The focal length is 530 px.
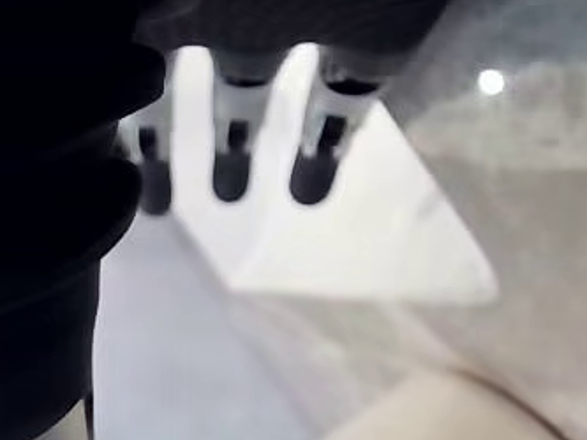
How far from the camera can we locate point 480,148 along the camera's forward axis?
0.151m

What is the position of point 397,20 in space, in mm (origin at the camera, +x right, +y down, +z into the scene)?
(16, -32, 89)

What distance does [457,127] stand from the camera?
6.05 inches

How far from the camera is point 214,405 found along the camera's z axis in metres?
0.513

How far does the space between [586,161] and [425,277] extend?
8.6 cm

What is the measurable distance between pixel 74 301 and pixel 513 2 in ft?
0.362

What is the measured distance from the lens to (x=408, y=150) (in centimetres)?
17.7

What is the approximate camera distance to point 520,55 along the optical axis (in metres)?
0.127

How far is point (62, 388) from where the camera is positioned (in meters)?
0.067

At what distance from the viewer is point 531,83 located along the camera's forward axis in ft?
0.423

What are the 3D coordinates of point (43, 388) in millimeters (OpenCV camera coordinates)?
(-31, 21, 63)

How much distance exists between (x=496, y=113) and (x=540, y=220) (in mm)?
30

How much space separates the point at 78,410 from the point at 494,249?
0.130 meters

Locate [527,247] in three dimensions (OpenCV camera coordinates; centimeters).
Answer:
(6.2, 0.7, 15.5)

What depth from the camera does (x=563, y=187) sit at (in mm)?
137

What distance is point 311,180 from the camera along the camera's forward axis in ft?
0.494

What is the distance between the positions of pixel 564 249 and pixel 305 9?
3.78 inches
